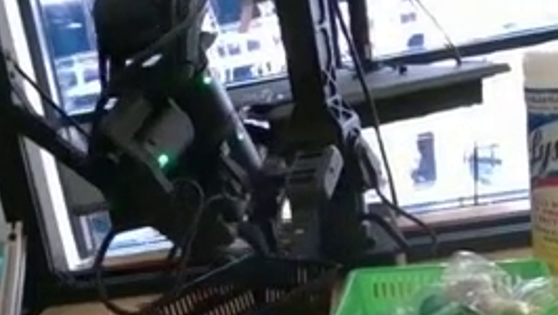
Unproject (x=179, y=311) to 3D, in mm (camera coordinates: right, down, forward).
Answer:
(-93, 143, 619)

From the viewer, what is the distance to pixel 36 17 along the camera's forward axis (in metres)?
3.633

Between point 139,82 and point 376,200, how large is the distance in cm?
37.8

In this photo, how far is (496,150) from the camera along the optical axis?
317.3 centimetres

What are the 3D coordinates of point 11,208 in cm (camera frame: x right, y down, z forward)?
(-31.3, 5.9, 77.1)

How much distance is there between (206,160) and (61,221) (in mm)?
363

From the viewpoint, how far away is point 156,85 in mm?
506

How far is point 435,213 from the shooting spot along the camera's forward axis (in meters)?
0.860

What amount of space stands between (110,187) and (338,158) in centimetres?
26.2

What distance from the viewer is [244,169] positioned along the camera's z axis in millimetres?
573

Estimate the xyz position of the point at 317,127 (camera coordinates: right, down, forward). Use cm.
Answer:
(3.7, -2.8, 70.4)

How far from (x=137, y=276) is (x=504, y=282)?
494mm

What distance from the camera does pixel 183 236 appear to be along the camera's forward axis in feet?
1.716

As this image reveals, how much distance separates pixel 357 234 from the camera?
744mm

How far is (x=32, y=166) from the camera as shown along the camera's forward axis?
30.48 inches

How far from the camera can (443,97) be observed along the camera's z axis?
1.295m
